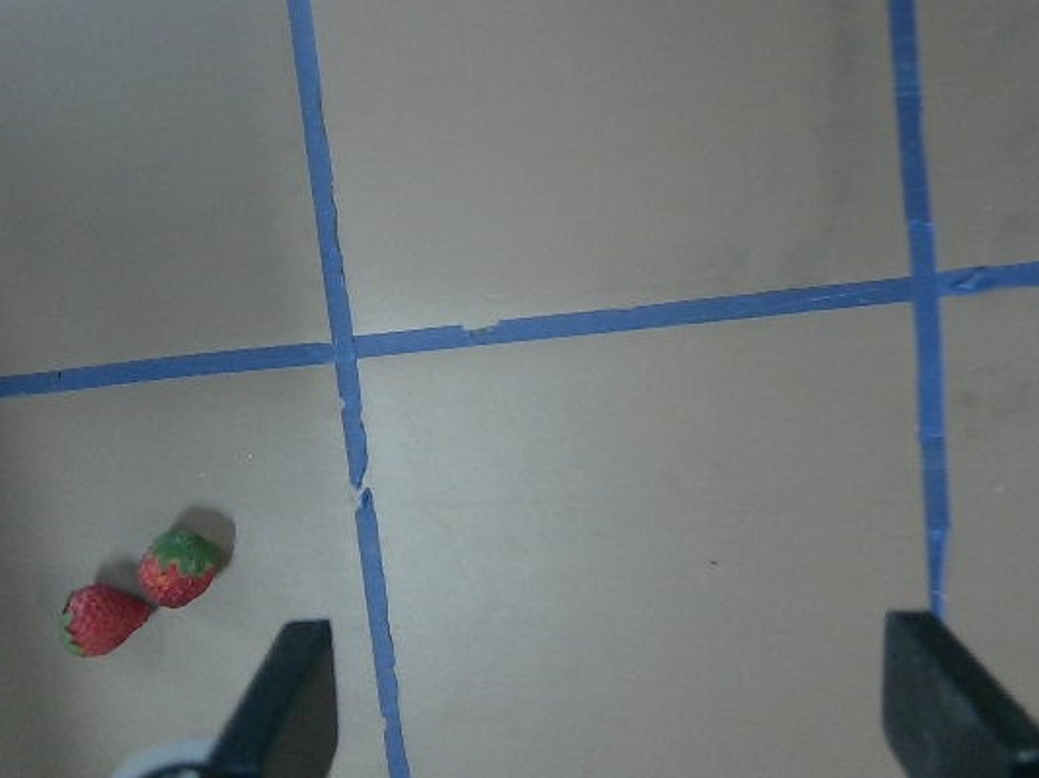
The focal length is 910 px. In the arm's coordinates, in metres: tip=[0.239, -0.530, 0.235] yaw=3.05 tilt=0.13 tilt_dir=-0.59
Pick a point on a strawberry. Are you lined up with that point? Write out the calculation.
Strawberry: pixel (100, 617)
Where the gripper would land: (631, 426)
Error right in the picture ~ -0.236 m
Error up in the picture ~ -0.083 m
Picture right, in the arm's axes = (cos(yaw), sin(yaw)) = (cos(3.05), sin(3.05)) = (-0.996, 0.091)
Picture up, in the arm's axes = (-sin(yaw), cos(yaw)) = (-0.091, -0.996)
Move = error right * picture right + error up * picture up = -0.236 * (-0.996, 0.091) + (-0.083) * (-0.091, -0.996) = (0.243, 0.061) m
Target = tip + move = (0.239, -0.530) + (0.243, 0.061) = (0.482, -0.469) m
Distance to move = sqrt(0.243**2 + 0.061**2) = 0.251 m
Lined up (within 0.02 m)? 0.251 >= 0.02, so no
